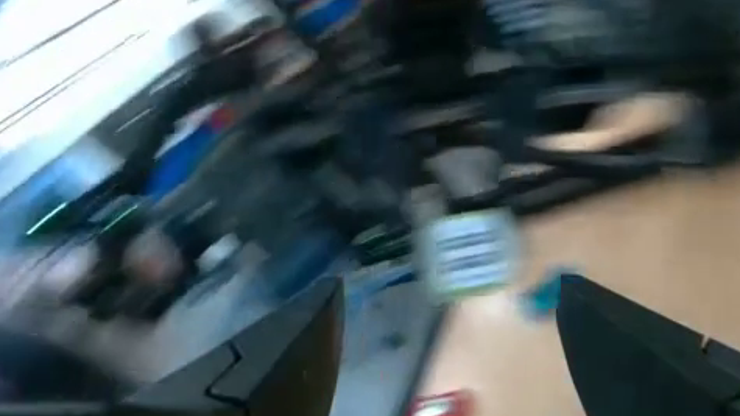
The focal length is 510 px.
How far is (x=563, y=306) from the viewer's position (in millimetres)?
101

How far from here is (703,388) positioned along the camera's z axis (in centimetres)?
5.8

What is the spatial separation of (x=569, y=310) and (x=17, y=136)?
3437 mm

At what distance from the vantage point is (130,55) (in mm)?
3079

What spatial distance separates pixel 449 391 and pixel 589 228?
0.25 metres

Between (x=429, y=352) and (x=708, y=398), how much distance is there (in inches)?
23.37

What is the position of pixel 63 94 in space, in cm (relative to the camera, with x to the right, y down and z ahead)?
(-171.7, -63.8, 297.9)

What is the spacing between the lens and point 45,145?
9.666ft

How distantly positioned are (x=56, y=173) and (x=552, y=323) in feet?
9.20

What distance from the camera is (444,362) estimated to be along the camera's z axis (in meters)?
0.60

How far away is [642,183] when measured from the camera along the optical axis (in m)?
0.57

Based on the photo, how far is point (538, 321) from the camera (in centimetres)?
53.4

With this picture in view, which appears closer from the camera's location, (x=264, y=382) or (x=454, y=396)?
(x=264, y=382)

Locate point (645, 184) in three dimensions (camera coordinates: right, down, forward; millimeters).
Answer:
(322, -27, 566)

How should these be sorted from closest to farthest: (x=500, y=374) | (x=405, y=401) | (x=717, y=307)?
(x=717, y=307), (x=500, y=374), (x=405, y=401)

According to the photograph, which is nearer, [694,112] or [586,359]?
[586,359]

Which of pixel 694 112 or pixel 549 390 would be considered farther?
pixel 694 112

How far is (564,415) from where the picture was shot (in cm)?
42.8

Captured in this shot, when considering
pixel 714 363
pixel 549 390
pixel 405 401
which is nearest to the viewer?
pixel 714 363

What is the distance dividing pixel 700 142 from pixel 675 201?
0.07m

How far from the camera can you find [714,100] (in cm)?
49.1

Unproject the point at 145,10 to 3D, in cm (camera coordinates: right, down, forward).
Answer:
(-131.1, -116.3, 308.7)

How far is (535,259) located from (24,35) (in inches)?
129.61
